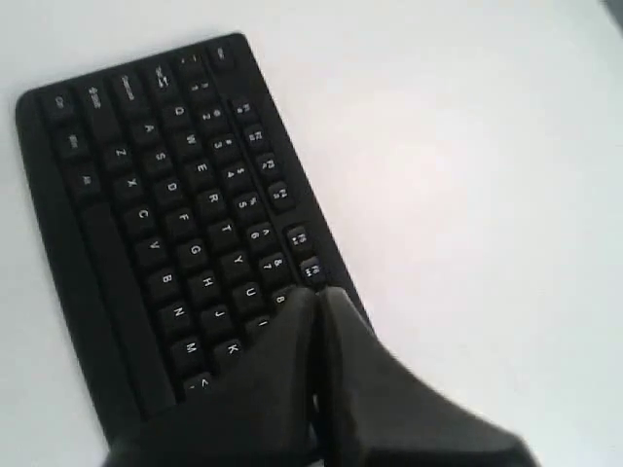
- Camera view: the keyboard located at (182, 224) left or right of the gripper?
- Left.
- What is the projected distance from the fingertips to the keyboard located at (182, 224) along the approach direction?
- 13.7 cm.
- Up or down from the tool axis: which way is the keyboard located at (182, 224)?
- Down.
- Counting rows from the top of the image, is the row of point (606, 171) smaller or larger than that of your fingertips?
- Smaller.
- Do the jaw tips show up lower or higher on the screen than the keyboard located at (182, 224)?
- Lower.
